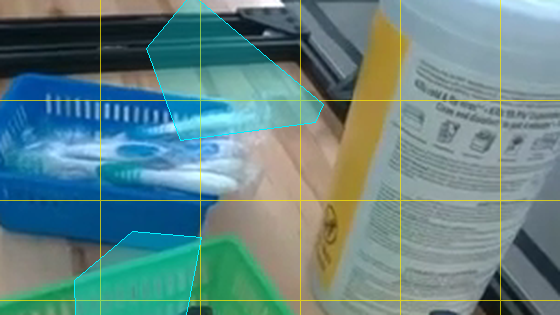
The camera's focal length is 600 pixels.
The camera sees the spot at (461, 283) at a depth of 12.7 inches.
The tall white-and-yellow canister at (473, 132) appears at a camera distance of 10.3 inches.
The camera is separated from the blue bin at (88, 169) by 14.6 inches.
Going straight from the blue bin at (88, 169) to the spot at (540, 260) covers 63.1 inches.
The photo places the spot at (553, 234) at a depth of 70.6 inches.
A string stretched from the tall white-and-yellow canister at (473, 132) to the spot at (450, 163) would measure 0.7 inches.
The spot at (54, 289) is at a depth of 11.0 inches.
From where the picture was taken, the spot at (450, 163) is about 10.7 inches away.
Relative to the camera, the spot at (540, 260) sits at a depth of 66.5 inches.
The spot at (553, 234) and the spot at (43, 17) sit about 64.9 inches from each other.
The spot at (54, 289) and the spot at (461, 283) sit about 8.4 inches from each other.
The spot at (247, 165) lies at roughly 14.1 inches from the camera.
